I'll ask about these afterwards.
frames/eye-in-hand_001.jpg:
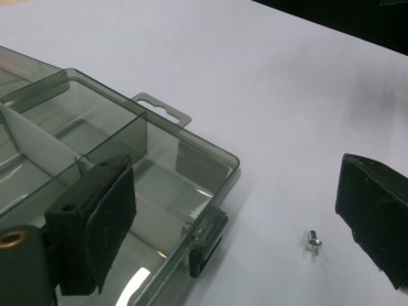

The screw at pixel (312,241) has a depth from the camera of sixteen centimetres.
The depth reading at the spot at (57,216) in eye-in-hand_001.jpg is six centimetres.
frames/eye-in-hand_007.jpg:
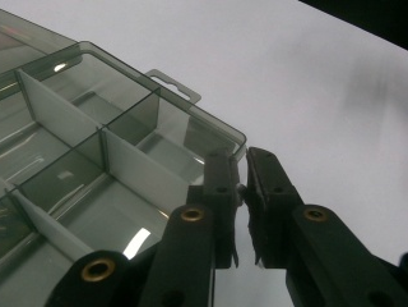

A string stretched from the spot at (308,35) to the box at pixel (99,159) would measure thirty-two centimetres.
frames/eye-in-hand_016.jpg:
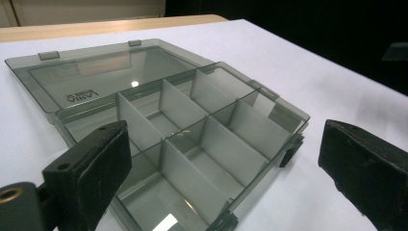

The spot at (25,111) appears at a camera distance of nineteen centimetres.
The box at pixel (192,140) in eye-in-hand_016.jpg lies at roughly nineteen centimetres from the camera.
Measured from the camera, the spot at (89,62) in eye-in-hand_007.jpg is nineteen centimetres away.
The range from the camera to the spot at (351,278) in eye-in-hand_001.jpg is sixteen centimetres.
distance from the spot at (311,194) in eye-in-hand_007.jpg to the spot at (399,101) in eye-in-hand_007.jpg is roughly nineteen centimetres
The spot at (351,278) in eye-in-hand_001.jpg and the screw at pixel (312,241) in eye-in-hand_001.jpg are three centimetres apart.
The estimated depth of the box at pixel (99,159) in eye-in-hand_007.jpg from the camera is sixteen centimetres.
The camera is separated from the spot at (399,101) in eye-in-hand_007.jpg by thirty centimetres.
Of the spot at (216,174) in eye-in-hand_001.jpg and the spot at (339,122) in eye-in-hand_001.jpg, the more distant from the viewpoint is the spot at (339,122) in eye-in-hand_001.jpg.
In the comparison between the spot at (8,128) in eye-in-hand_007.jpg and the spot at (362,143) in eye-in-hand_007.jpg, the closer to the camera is the spot at (8,128) in eye-in-hand_007.jpg.
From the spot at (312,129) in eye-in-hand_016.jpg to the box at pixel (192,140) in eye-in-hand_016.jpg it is eighteen centimetres.
